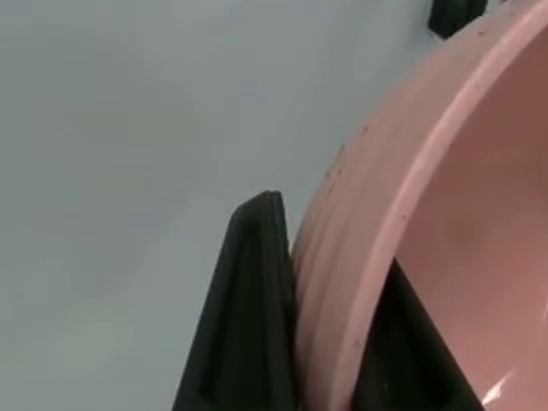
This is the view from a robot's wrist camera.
1. Which one is deeper in the image, pixel 203,63 or pixel 468,83? Answer in JSON.
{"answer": "pixel 203,63"}
2. For this image, determine the depth of pixel 113,91. [m] Answer in JSON.
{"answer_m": 0.266}
3. Of pixel 41,179 and pixel 442,379, which is a longer way from the camera? Answer in JSON.
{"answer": "pixel 41,179"}
4. Distance from pixel 442,379 to pixel 113,91 in m? Answer in JSON.
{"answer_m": 0.213}
5. I'd like the distance from the camera to pixel 115,3. [m] Answer in JSON.
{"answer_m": 0.243}
